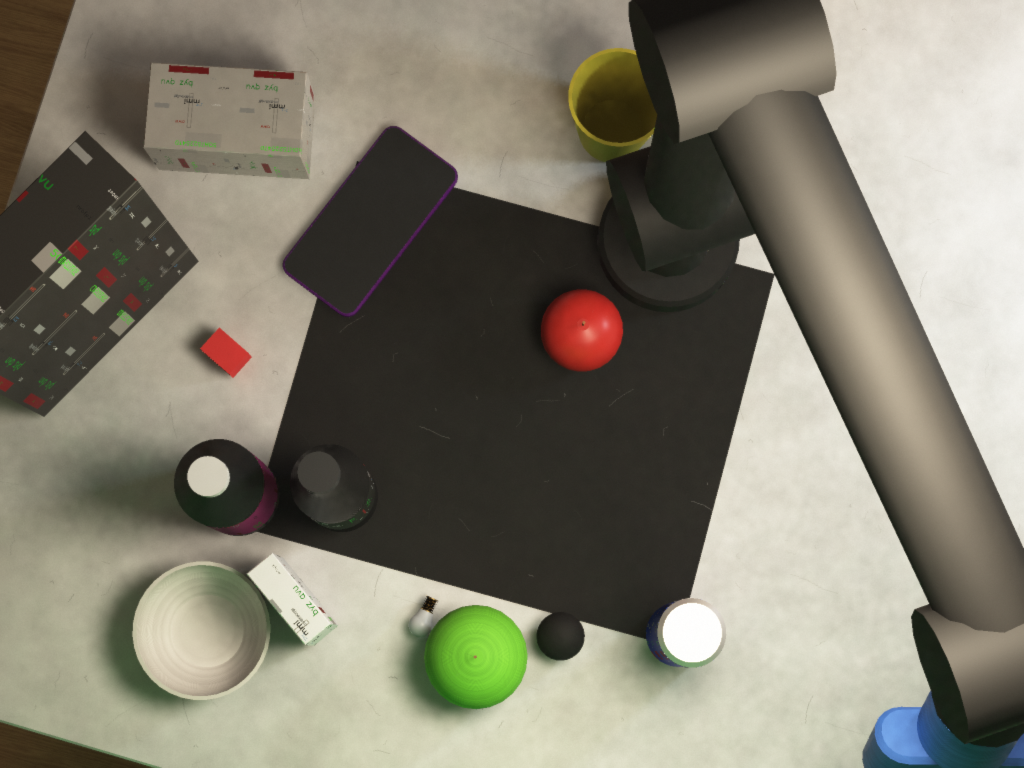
[request] How long would a straight line from the surface at (x=92, y=354) to the box at (x=229, y=120) be?
[reply] ~0.7 feet
[request] Where along the depth axis is the block at (x=226, y=352), counting from the camera?
[reply] ~5.6 feet
[request] Is the can at (x=686, y=633) out past 2 feet from the camera?
[reply] Yep
[request] Need the farther of the surface at (x=84, y=171) and the box at (x=229, y=120) from the camera.
[reply] The box at (x=229, y=120)
[request] distance camera the phone at (x=370, y=221)
[reply] ~5.8 feet
